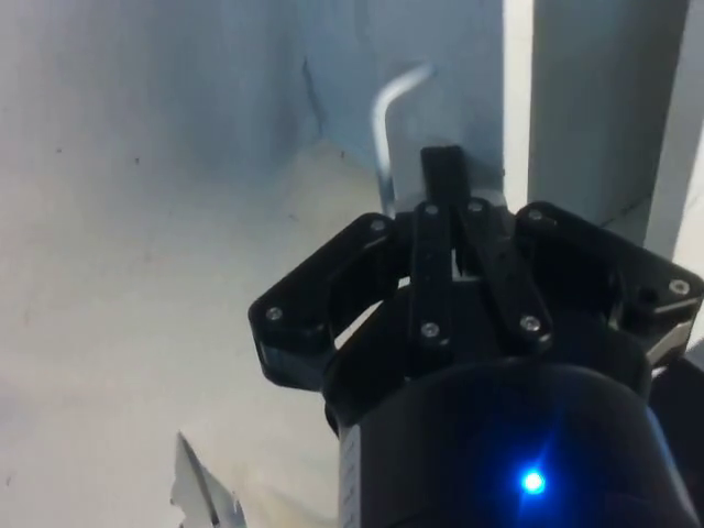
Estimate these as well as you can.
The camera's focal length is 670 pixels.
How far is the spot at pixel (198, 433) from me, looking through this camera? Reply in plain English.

71.1 centimeters or so.

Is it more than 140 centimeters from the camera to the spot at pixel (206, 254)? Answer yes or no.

no

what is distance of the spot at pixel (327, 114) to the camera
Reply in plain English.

Around 56.6 centimeters.

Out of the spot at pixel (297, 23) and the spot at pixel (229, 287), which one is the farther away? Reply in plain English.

The spot at pixel (229, 287) is further.

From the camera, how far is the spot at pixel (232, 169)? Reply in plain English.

I'd say 55.8 centimeters.

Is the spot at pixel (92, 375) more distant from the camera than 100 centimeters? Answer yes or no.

no

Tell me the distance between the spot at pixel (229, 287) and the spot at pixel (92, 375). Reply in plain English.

It's about 14.1 centimeters.

